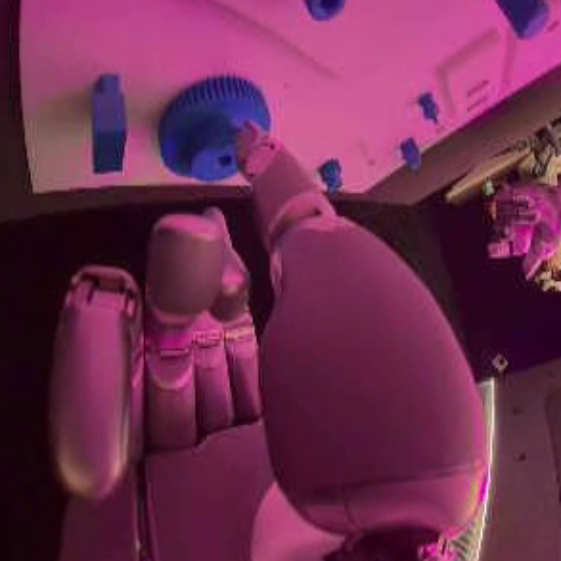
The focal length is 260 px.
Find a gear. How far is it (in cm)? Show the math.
Position in the image: (215, 125)
Endpoints: (176, 172), (244, 80)
Size in the image = √((244 - 176)² + (172 - 80)²) = 114 px
Physical size ≈ 5.1 cm
Distance from the camera = focal length · physical size / size in the image = 260 · 5.1 / 114 = 11.6 cm
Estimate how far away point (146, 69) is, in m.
0.084
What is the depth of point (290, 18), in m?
0.076
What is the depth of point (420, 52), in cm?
12.3
